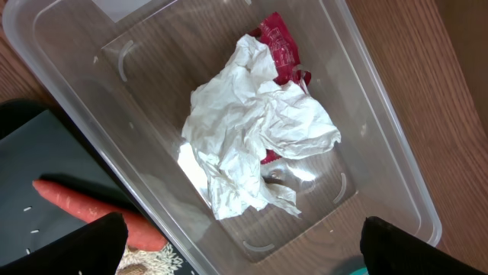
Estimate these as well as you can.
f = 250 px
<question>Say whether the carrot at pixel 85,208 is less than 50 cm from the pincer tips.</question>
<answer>yes</answer>
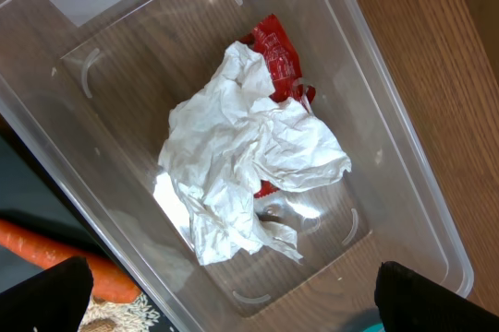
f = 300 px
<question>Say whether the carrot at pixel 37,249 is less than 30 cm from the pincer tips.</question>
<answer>yes</answer>
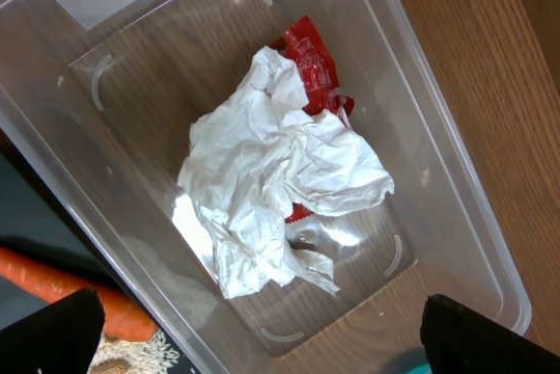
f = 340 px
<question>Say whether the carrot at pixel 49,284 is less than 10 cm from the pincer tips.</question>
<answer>no</answer>
